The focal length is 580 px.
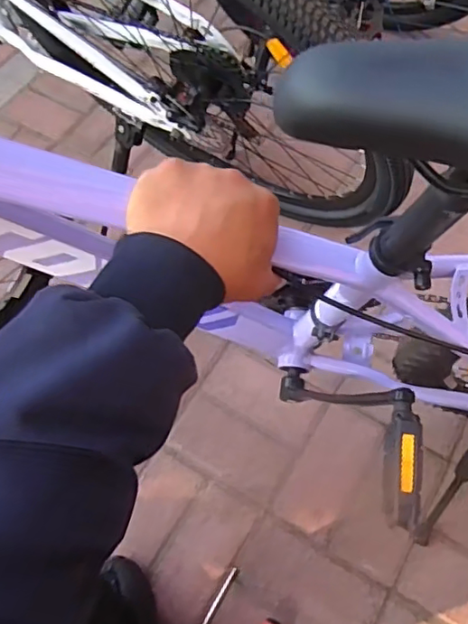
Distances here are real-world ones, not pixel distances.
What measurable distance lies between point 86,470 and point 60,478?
13 millimetres

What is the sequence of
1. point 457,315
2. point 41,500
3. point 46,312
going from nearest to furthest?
point 41,500
point 46,312
point 457,315

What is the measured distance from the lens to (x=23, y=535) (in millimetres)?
259

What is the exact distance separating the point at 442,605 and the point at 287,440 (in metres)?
0.31

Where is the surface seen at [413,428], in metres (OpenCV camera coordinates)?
(0.151, 0.097, 0.481)

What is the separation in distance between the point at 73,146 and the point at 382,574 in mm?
964

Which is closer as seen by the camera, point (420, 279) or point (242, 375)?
point (420, 279)

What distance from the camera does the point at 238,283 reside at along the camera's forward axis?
0.39 meters

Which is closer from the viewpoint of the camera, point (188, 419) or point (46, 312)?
point (46, 312)

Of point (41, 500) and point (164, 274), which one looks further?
point (164, 274)

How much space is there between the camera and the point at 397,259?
404 millimetres

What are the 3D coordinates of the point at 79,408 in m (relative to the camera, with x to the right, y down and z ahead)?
(-0.072, 0.045, 0.287)

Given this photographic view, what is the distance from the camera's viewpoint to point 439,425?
34.09 inches

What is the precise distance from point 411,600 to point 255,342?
1.476 ft

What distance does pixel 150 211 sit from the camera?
380 millimetres

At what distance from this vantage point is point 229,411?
94.9 centimetres

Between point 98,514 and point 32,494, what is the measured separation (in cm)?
4.1

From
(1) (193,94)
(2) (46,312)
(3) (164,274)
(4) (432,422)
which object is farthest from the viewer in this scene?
(4) (432,422)

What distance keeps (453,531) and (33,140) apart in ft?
3.57

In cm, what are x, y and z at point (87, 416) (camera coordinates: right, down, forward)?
(-6.9, 4.9, 28.9)

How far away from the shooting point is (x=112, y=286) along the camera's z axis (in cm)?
36.9

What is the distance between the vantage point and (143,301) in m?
0.37

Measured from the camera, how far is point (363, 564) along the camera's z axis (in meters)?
0.82
